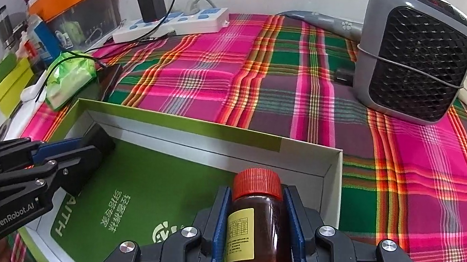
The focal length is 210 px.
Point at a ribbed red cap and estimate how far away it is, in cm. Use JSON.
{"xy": [253, 180], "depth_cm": 10.6}
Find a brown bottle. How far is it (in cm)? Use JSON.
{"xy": [257, 254], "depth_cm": 7.7}
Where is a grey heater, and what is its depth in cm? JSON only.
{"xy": [418, 42], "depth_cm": 11.5}
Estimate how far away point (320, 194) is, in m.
0.132
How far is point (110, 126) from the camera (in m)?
0.170
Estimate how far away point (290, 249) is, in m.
0.086
